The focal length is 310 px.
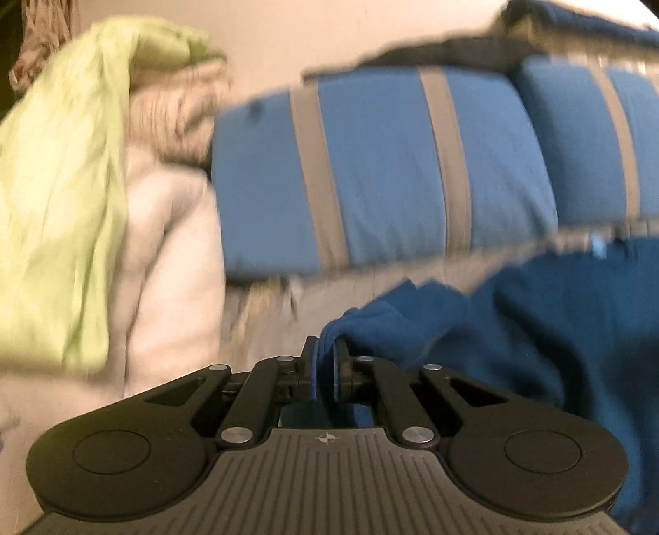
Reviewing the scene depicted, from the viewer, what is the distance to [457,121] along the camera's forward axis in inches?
14.64

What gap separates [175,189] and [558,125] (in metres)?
0.579

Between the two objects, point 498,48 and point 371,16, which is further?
point 371,16

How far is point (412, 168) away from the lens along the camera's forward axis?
39.1 centimetres

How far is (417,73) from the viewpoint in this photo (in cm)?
37.6

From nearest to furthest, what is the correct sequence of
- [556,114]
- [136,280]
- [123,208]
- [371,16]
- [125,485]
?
[125,485]
[123,208]
[136,280]
[556,114]
[371,16]

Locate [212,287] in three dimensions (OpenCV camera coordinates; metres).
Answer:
(-0.146, 0.017, 0.371)

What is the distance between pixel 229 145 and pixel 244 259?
7.09 inches

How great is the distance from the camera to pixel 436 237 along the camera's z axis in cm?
42.1

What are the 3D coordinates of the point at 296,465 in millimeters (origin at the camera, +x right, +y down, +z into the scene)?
(-6, 37, 51)

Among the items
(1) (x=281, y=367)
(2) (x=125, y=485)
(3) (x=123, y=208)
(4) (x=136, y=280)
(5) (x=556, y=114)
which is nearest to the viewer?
(2) (x=125, y=485)

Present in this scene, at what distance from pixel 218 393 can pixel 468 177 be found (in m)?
0.418

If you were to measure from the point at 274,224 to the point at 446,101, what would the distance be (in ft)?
1.033

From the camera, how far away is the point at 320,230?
1.398 ft

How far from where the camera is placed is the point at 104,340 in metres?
0.181

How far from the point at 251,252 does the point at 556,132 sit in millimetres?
524

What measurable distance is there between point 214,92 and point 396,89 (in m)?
0.341

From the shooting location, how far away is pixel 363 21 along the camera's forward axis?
1.845 ft

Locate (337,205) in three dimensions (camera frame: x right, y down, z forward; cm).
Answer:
(1.5, -9.5, 41.4)

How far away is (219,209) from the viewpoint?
1.408 ft

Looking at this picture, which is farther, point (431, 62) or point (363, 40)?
point (363, 40)

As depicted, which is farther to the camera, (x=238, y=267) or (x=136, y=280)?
(x=238, y=267)

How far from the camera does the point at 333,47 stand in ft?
2.012
